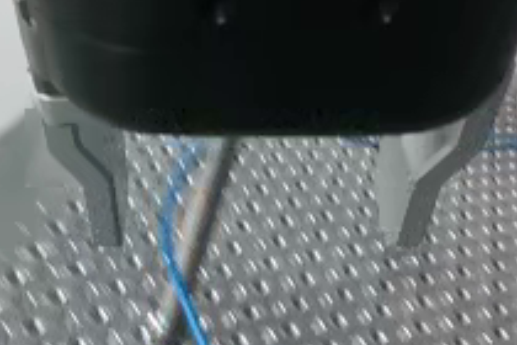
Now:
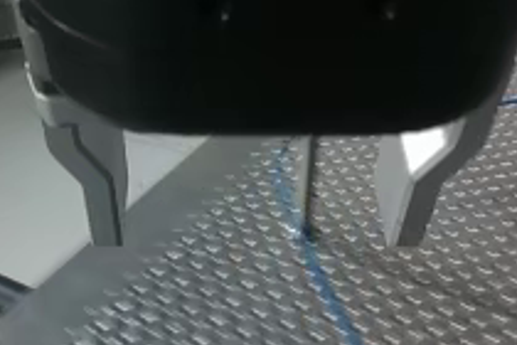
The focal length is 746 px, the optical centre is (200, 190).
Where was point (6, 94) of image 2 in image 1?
out of view
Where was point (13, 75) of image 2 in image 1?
out of view
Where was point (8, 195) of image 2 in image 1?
out of view
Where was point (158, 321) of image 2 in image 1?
out of view
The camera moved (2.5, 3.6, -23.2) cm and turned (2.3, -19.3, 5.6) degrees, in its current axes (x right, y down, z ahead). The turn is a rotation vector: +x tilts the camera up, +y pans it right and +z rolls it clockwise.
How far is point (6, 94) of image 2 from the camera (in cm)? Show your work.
Same point in image 1: out of view, so can't triangulate
Depth ~ 216.6 cm
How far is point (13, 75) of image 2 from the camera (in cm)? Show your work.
Same point in image 1: out of view, so can't triangulate
Depth ~ 227.2 cm
